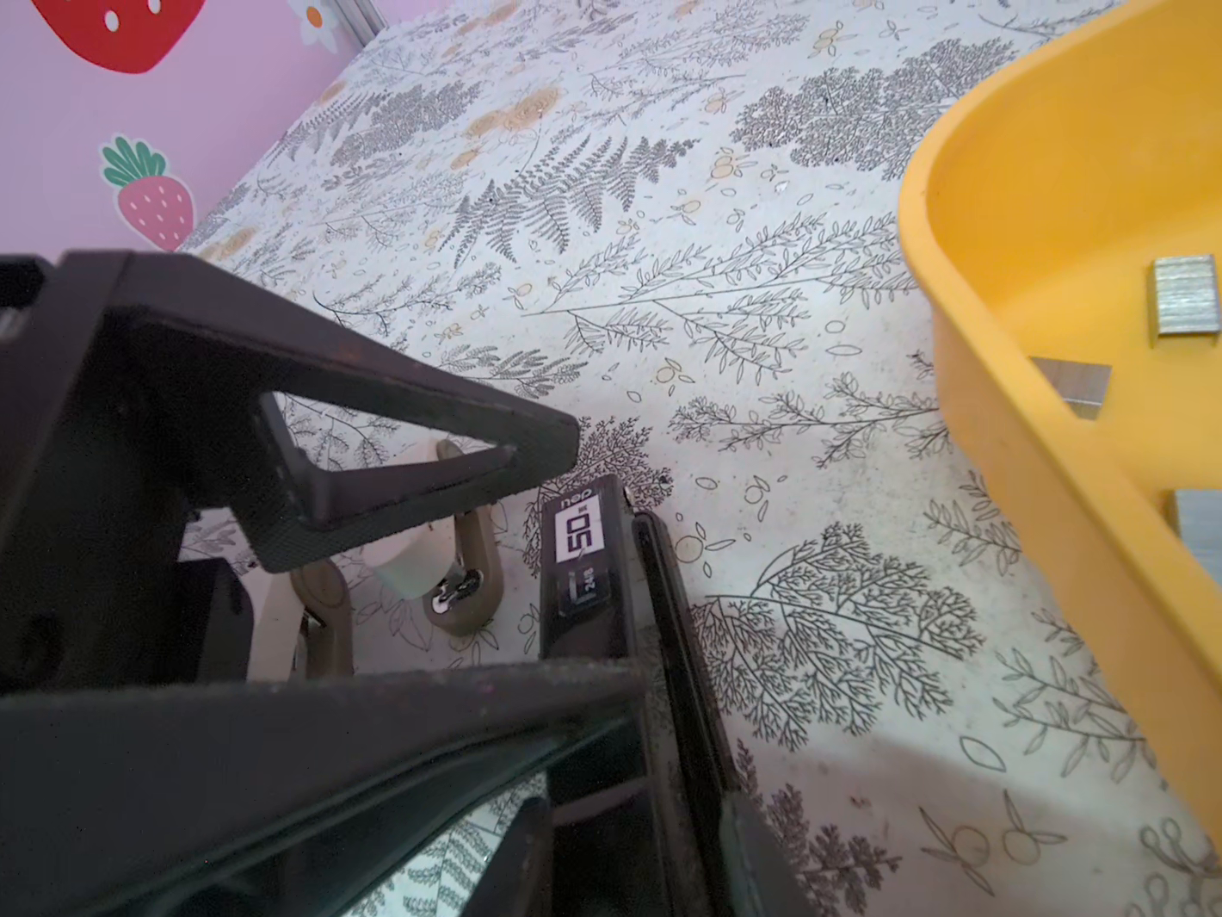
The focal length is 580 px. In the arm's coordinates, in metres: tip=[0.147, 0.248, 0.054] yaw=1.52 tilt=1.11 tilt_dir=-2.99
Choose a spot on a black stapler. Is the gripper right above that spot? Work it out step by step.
Black stapler: at (583, 573)
Spot straight below the gripper: (632, 833)
Offset right in the image ≈ -0.017 m
Offset up in the image ≈ 0.053 m
Image right, in the arm's axes = (cos(yaw), sin(yaw)) = (cos(1.52), sin(1.52)) = (0.051, 0.999)
Image up, in the arm's axes = (-sin(yaw), cos(yaw)) = (-0.999, 0.051)
Move = offset right * image right + offset up * image up = -0.017 * (0.051, 0.999) + 0.053 * (-0.999, 0.051) = (-0.054, -0.014) m
Goal = tip + move = (0.147, 0.248) + (-0.054, -0.014) = (0.093, 0.234) m
Distance to move = sqrt((-0.054)^2 + (-0.014)^2) = 0.056 m
Lined up (within 0.02 m)? 0.056 >= 0.02, so no
